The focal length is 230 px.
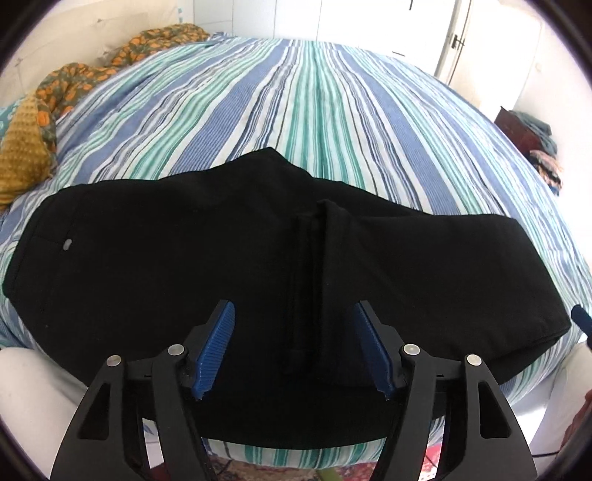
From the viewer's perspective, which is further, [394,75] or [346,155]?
[394,75]

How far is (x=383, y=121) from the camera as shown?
1.114 feet

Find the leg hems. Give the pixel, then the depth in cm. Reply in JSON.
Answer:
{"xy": [317, 259], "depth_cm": 15.1}

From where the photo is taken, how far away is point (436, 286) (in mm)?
153

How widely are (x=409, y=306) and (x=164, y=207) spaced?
19.7cm

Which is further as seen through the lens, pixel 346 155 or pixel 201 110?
pixel 201 110

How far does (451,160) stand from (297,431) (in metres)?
0.42

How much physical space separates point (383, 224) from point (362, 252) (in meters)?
0.04

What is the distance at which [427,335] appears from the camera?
0.425ft

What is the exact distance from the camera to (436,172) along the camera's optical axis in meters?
0.27

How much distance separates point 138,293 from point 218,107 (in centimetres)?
33.0

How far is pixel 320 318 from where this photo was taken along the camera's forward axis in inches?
5.02

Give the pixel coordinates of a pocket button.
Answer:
[67, 243]

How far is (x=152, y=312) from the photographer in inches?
4.56

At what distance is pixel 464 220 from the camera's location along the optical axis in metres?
0.19

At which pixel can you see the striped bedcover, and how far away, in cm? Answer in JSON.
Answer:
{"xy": [315, 111], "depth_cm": 33.1}

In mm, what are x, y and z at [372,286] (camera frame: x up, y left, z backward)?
(-28, -52, -148)

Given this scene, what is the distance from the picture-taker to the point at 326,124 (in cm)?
30.8

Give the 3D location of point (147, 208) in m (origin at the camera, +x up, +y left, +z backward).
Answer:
(0.029, 0.116, -0.151)

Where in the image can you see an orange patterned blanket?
[74,81]
